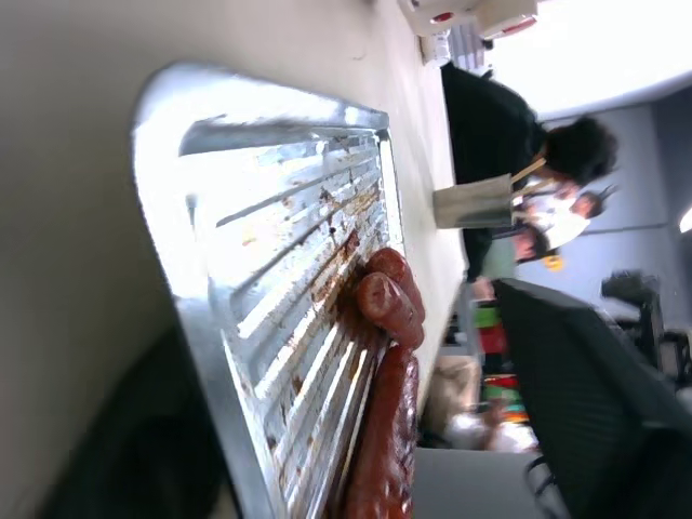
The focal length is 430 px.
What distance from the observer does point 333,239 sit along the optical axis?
0.440 ft

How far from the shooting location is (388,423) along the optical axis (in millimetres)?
136

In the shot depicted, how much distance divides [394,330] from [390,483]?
0.056m

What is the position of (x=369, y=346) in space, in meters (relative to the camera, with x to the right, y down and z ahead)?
(0.009, 0.031, 0.157)

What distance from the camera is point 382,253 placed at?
0.577ft

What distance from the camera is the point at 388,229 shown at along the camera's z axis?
0.722ft

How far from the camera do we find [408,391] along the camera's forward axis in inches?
6.03

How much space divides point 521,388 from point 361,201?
4.32 inches

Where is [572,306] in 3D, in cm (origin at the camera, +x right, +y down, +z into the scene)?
(3.9, 0.8, 7.3)

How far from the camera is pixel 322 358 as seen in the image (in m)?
0.112

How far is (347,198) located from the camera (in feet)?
0.517

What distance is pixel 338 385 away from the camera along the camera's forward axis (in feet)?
0.392

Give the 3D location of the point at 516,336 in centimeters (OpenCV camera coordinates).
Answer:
(3.6, 1.6, 8.9)

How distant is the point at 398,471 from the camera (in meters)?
0.121
